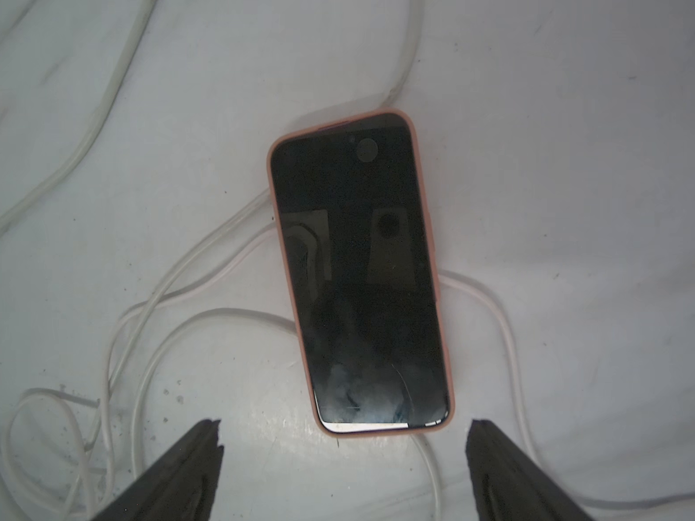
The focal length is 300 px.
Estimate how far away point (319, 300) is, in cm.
15.3
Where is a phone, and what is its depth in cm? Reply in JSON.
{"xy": [343, 169], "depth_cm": 14.3}
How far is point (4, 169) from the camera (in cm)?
19.4
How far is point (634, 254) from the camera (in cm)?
14.0
